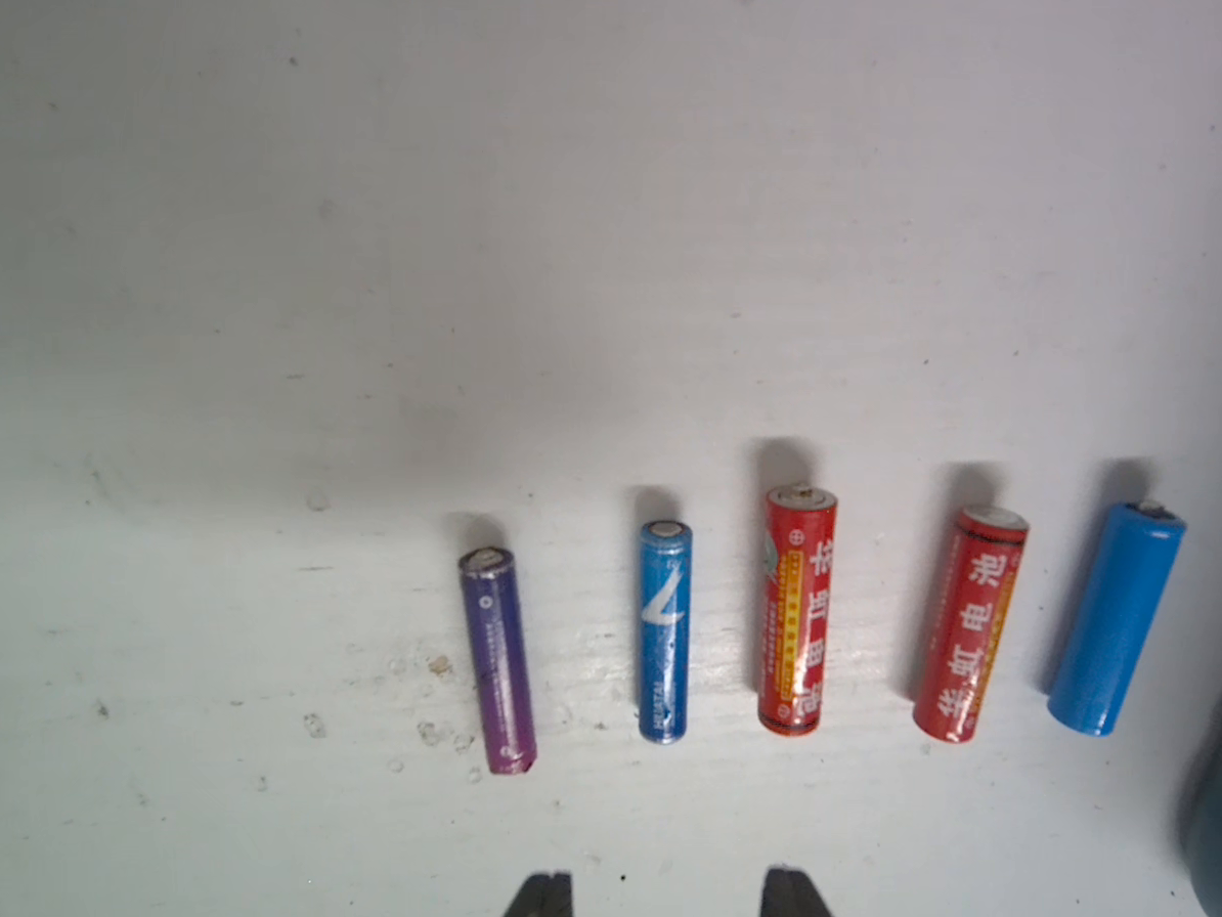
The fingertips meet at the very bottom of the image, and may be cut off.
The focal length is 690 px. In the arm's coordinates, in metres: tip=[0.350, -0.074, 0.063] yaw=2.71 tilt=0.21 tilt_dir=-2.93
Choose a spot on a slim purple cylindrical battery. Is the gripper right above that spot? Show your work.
Slim purple cylindrical battery: at (489, 581)
Going straight down, the gripper lands at: (639, 705)
Error right in the image: about -0.026 m
Error up in the image: about 0.029 m
Image right, in the arm's axes = (cos(yaw), sin(yaw)) = (cos(2.71), sin(2.71)) = (-0.908, 0.418)
Image up, in the arm's axes = (-sin(yaw), cos(yaw)) = (-0.418, -0.908)
Move = error right * image right + error up * image up = -0.026 * (-0.908, 0.418) + 0.029 * (-0.418, -0.908) = (0.011, -0.037) m
Target = tip + move = (0.350, -0.074) + (0.011, -0.037) = (0.361, -0.111) m
Distance to move = sqrt(0.011^2 + (-0.037)^2) = 0.039 m
Lined up (within 0.02 m)? 0.039 >= 0.02, so no
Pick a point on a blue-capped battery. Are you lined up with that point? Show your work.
Blue-capped battery: at (1144, 530)
Going straight down, the gripper lands at: (639, 705)
Error right in the image: about 0.103 m
Error up in the image: about 0.029 m
Image right, in the arm's axes = (cos(yaw), sin(yaw)) = (cos(2.71), sin(2.71)) = (-0.908, 0.418)
Image up, in the arm's axes = (-sin(yaw), cos(yaw)) = (-0.418, -0.908)
Move = error right * image right + error up * image up = 0.103 * (-0.908, 0.418) + 0.029 * (-0.418, -0.908) = (-0.106, 0.017) m
Target = tip + move = (0.350, -0.074) + (-0.106, 0.017) = (0.244, -0.057) m
Distance to move = sqrt((-0.106)^2 + 0.017^2) = 0.107 m
Lined up (within 0.02 m)? 0.107 >= 0.02, so no
